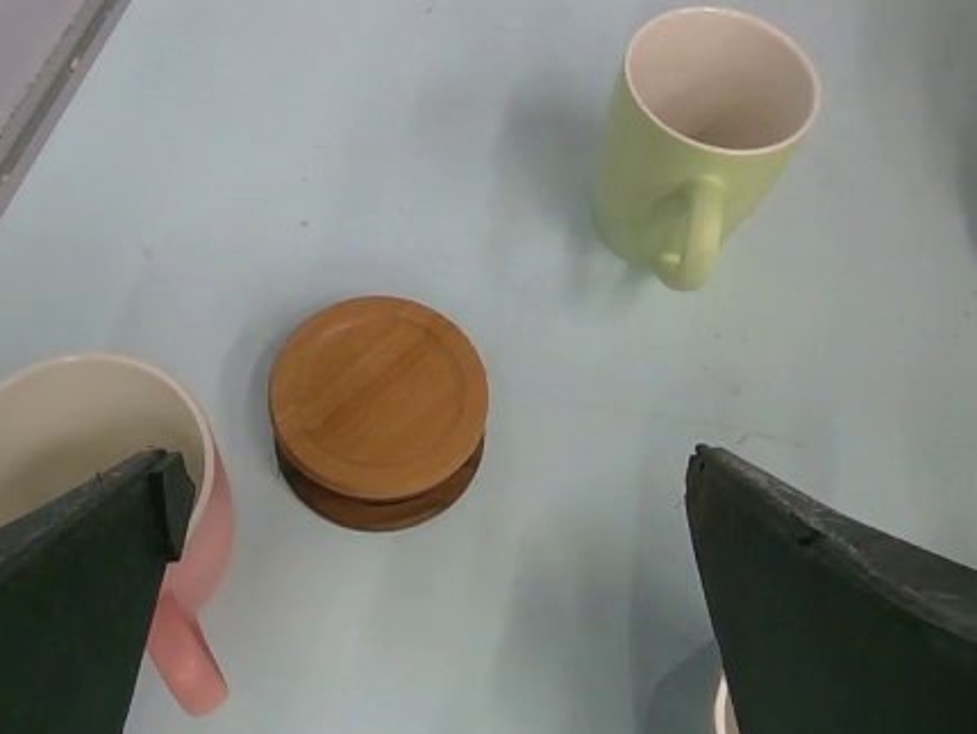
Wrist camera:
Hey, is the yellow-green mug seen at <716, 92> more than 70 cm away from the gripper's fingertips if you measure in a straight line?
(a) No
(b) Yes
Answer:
a
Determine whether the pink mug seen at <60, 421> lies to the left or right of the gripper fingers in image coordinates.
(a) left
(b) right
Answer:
a
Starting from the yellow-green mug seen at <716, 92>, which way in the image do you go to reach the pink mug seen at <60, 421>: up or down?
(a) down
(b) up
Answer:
a
